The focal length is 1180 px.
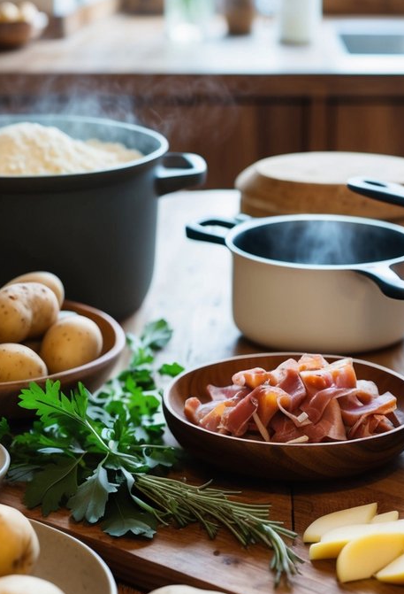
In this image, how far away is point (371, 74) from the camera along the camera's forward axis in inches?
111

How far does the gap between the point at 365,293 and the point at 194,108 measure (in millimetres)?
1692

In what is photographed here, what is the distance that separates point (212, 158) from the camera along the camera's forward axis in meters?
2.90

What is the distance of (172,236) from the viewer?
6.03 ft

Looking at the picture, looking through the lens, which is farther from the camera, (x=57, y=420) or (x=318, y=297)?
(x=318, y=297)

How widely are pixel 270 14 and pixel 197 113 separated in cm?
89

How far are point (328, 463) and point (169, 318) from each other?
0.54m

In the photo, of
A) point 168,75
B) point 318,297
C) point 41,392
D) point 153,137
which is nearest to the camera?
point 41,392

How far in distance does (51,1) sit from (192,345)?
217 cm

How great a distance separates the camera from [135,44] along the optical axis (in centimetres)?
326

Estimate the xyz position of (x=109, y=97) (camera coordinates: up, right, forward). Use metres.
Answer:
(0.50, -0.23, 2.95)

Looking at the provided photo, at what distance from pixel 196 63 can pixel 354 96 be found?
41 cm

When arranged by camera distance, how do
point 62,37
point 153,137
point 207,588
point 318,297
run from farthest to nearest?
point 62,37 → point 153,137 → point 318,297 → point 207,588

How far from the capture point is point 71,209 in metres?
1.33

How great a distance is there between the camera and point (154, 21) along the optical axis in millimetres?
3768

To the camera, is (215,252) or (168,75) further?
(168,75)

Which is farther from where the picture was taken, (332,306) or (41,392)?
(332,306)

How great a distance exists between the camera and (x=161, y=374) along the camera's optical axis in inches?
49.3

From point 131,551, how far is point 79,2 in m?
2.85

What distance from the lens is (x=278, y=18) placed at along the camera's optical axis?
3318 mm

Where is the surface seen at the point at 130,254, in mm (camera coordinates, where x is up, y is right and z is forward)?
(51, -85, 1406)

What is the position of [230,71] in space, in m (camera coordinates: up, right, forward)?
(0.55, 0.07, 2.85)

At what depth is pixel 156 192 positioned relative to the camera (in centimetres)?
143
